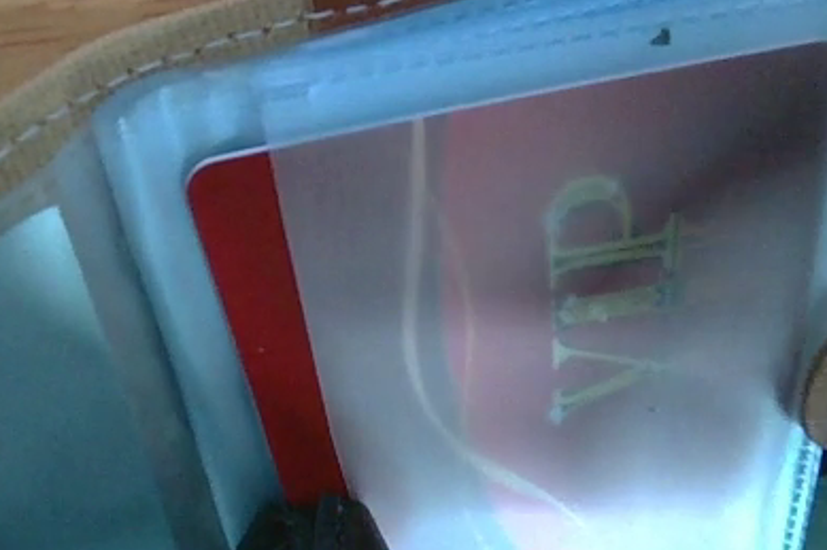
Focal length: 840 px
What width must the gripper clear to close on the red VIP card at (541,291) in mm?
Roughly 54 millimeters.
